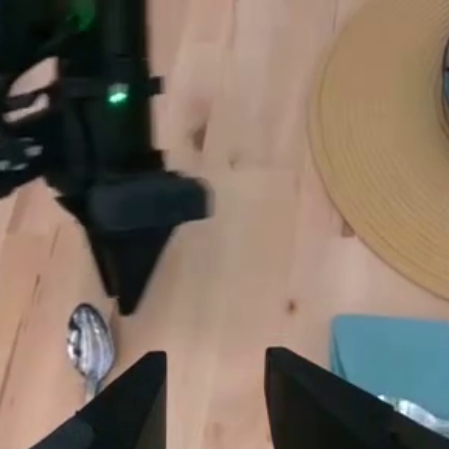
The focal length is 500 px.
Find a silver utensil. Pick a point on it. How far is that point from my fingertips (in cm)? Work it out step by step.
Where the fingertips would meet: at (216, 373), depth ≈ 11.0 cm
Silver utensil: at (89, 333), depth ≈ 39.0 cm
Ahead = object depth − fingertip depth = 39.0 − 11.0 = 28.0 cm
Right of the fingertips ≈ -7.3 cm
Down from the fingertips ≈ 1.8 cm
Distance = √(ahead² + right² + down²) = √(28.0² + (-7.3)² + 1.8²) = 29.0 cm
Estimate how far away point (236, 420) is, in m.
0.357
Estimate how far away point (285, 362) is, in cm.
9.3
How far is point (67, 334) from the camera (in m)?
0.404
